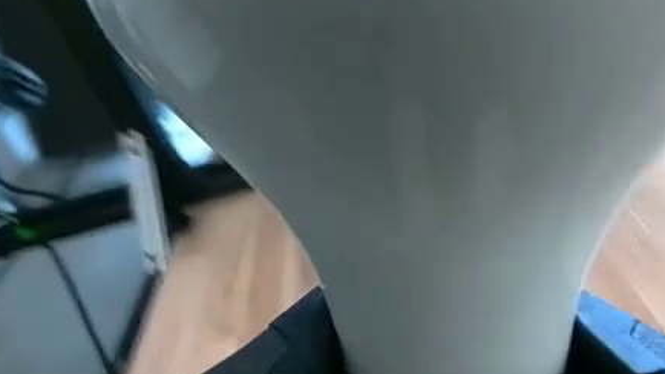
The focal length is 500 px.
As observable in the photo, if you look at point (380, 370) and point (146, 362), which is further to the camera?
point (146, 362)

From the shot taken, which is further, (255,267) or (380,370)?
(255,267)

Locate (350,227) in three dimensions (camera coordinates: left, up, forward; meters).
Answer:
(-0.002, -0.005, 0.061)

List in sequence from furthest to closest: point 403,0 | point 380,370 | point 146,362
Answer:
1. point 146,362
2. point 380,370
3. point 403,0

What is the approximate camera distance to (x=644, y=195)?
42.1 cm

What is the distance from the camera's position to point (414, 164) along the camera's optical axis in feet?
0.18

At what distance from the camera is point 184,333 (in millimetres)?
452

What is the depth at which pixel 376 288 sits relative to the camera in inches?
2.52

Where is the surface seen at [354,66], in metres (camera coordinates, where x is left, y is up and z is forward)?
(-0.002, 0.012, 0.049)

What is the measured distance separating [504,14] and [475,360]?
4.3 centimetres

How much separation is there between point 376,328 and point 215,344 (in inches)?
15.49

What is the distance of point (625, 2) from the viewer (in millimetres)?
44

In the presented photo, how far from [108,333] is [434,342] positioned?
50.6 centimetres

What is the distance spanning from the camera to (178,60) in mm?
57

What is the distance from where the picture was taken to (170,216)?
23.34 inches

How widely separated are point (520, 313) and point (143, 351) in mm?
451

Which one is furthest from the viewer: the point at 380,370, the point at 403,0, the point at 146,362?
the point at 146,362

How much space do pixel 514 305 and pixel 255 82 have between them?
0.04 m

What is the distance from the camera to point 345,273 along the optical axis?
6.6 centimetres

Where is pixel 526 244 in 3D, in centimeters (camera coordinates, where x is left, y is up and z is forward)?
(-2.3, -0.7, 5.8)

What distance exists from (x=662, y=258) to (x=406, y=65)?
1.332 feet

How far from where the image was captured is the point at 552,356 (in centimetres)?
6.6
